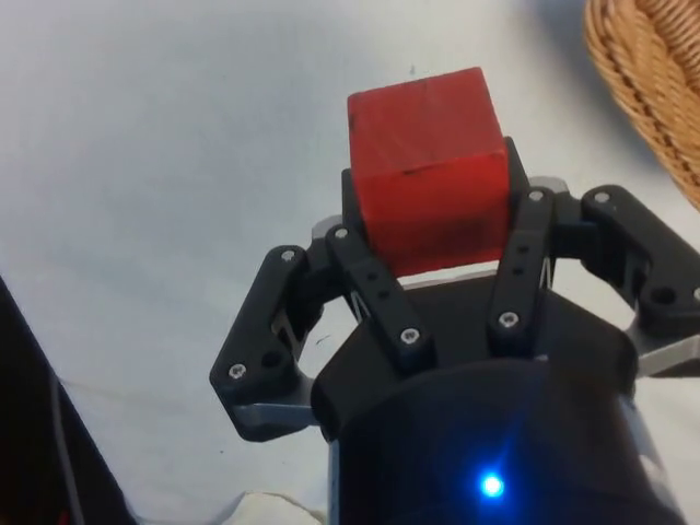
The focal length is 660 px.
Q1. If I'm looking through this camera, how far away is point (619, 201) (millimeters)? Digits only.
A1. 173

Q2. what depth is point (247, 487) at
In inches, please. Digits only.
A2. 28.8

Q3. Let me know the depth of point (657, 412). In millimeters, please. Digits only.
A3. 627

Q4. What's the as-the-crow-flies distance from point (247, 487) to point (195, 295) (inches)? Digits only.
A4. 12.2

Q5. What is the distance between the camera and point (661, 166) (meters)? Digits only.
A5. 0.425

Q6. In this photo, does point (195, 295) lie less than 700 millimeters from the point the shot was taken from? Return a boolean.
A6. true

